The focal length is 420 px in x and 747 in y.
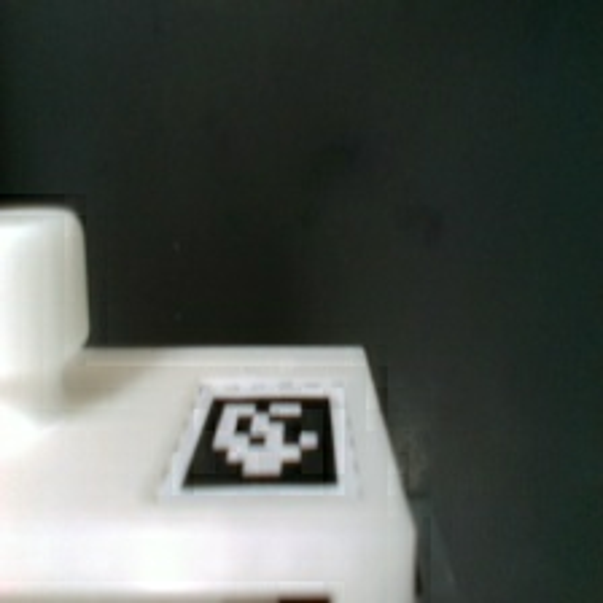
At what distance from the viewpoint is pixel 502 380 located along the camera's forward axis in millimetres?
138

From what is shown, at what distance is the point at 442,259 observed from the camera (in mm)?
131

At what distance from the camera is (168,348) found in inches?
5.39

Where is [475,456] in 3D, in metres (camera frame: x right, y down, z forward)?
(0.057, 0.030, 0.143)

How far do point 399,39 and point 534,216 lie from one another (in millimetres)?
51

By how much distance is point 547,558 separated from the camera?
149mm

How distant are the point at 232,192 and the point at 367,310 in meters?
0.047

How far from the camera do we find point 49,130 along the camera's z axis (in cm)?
12.5

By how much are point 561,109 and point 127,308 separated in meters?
0.135

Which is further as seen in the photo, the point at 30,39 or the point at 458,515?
the point at 458,515

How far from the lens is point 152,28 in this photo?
120 mm

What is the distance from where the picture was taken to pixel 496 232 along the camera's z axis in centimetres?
13.0

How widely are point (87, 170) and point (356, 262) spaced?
0.270 feet

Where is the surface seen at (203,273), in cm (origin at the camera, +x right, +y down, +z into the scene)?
(-3.2, -0.4, 13.2)

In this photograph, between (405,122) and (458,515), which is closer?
(405,122)

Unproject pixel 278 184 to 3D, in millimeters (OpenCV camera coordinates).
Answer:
(-8, -19, 128)

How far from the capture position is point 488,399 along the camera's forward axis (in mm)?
139

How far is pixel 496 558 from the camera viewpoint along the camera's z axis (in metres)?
0.149

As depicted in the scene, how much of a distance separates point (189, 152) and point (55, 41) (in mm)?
41

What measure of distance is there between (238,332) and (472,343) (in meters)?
0.075
